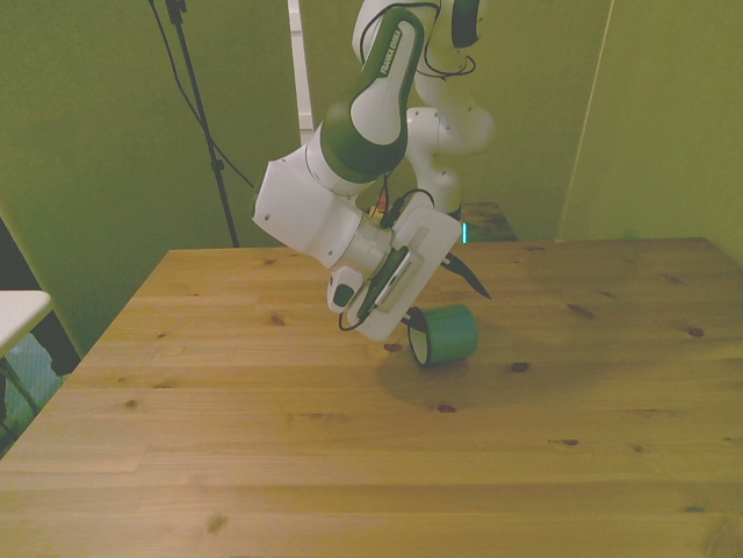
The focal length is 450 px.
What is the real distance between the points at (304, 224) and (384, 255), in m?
0.111
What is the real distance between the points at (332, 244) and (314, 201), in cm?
5.6
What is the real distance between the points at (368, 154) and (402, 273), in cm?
17.5
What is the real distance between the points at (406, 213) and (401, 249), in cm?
4.7
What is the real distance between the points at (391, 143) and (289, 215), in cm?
14.4
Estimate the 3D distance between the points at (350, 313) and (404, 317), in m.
0.081
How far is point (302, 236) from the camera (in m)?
0.547
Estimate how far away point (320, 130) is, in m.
0.527
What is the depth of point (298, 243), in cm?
55.6
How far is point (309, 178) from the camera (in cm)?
56.3
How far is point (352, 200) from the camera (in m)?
0.592
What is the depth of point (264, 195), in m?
0.529
